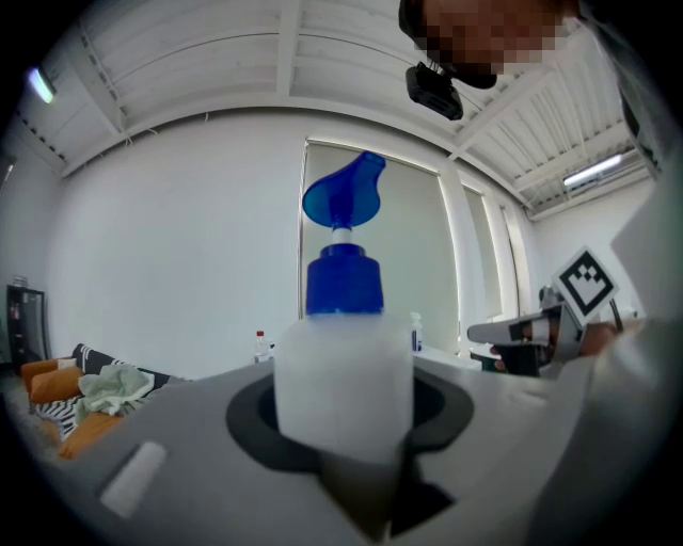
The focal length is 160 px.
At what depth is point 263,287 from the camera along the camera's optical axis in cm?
83.3

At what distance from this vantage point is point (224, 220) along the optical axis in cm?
81.8

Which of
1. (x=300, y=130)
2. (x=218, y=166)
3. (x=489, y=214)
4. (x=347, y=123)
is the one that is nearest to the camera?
(x=218, y=166)

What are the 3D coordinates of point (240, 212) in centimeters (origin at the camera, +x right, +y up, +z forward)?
(-62.7, 37.0, 85.1)

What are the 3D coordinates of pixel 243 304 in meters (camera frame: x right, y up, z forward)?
(-0.545, -0.171, 0.791)

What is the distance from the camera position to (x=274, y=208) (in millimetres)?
913

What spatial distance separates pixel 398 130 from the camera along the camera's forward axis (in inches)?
52.84

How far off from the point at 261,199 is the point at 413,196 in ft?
4.38

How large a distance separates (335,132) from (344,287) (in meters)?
1.66

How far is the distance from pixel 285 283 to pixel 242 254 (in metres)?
0.30

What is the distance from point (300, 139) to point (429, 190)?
4.460 feet

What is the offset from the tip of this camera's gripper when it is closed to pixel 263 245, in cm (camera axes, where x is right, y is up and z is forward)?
(-47.2, 21.2, 75.4)

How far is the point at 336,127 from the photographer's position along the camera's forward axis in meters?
1.15

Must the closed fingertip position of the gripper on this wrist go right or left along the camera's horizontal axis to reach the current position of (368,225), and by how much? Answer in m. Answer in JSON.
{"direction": "right", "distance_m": 0.191}

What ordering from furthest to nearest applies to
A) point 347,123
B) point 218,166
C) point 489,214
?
point 489,214
point 347,123
point 218,166

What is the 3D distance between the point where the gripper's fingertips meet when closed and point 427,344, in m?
1.46

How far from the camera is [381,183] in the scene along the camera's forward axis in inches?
52.62

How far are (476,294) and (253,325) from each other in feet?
6.00

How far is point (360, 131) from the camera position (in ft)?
3.93

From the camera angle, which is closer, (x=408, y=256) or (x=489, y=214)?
(x=408, y=256)

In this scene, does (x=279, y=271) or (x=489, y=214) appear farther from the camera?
(x=489, y=214)

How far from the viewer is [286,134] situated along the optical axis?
39.72 inches

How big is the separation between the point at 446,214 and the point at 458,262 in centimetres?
53.7

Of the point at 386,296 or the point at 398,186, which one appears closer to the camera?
the point at 386,296

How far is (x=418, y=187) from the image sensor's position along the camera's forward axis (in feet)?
4.79

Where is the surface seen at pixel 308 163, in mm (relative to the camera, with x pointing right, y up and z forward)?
(-290, 919, 1180)

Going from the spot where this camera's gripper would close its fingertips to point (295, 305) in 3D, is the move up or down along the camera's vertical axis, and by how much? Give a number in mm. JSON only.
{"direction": "down", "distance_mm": 127}
